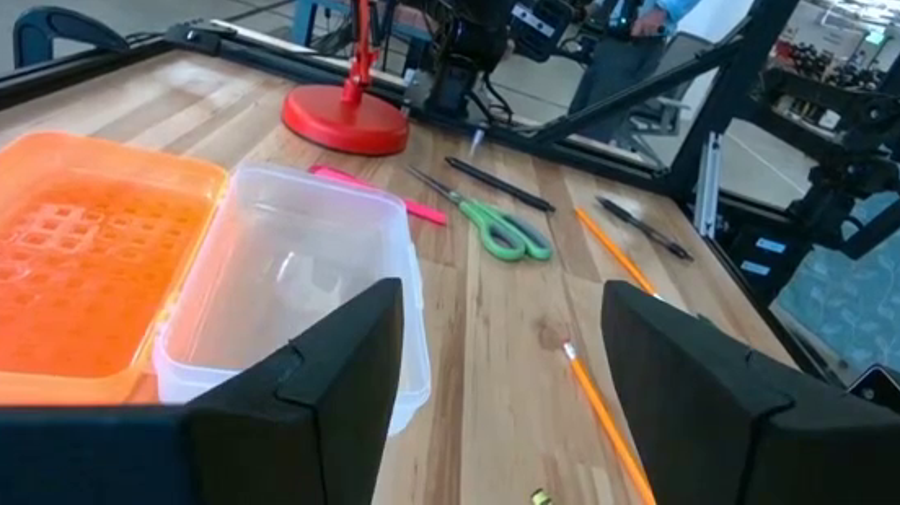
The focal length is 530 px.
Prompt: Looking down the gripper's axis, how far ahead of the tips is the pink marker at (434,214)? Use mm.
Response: Something like 391 millimetres.

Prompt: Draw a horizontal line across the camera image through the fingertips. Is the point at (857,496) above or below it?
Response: In the camera image, the point at (857,496) is below the fingertips.

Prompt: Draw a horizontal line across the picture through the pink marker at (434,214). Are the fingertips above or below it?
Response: In the picture, the fingertips are below the pink marker at (434,214).

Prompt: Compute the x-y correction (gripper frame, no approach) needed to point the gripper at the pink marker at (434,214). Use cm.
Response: It's 3.8 centimetres left and 11.9 centimetres down in the gripper's frame.

